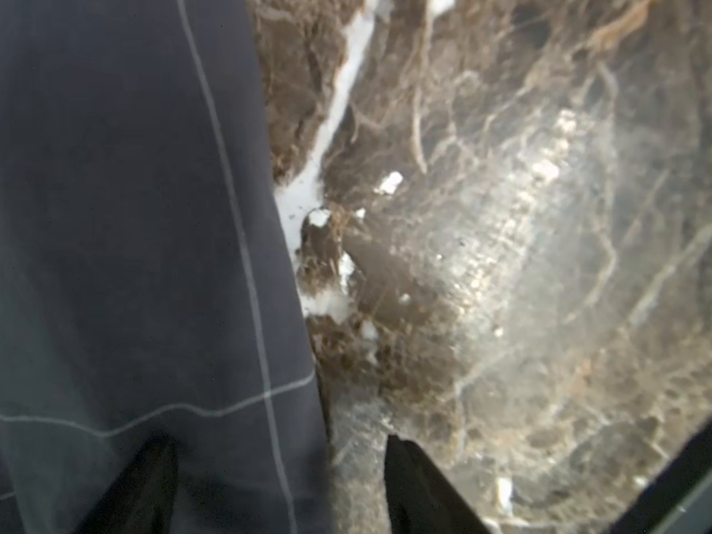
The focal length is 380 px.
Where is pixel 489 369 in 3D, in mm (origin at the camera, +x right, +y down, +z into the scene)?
(34, 25, 113)

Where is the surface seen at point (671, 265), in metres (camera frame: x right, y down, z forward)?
(0.072, -0.001, 0.106)

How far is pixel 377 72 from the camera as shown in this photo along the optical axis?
0.095 metres

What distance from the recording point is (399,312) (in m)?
0.109

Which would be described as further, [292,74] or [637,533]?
[637,533]

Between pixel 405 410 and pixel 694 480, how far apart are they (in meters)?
0.072

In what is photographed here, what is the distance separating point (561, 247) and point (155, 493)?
0.360 feet

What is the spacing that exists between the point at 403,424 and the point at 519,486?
35 mm

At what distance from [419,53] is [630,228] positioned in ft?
0.207

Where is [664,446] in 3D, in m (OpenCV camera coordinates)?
(0.076, 0.042, 0.118)

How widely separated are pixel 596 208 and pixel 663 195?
1.3 centimetres

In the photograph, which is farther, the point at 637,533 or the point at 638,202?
the point at 637,533

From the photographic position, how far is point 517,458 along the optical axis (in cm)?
11.9

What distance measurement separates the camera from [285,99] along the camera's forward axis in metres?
0.096

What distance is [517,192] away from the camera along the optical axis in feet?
0.335

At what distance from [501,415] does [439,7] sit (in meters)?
0.099

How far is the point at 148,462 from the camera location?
79 mm

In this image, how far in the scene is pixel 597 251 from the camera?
0.106 metres

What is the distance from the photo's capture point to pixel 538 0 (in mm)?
92

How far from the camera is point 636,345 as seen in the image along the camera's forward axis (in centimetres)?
11.1
